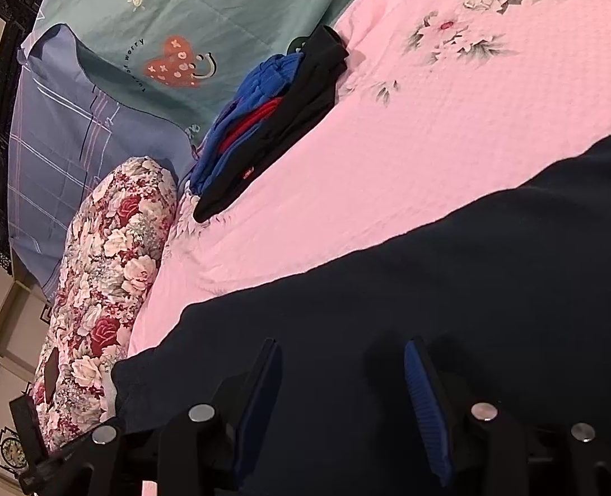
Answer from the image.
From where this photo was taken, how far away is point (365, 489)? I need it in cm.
10.2 cm
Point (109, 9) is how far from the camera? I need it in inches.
20.0 in
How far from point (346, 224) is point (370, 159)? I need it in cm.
6.3 cm
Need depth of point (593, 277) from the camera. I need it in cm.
8.3 cm
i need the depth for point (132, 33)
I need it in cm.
56.0 cm
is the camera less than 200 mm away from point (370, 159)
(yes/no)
no
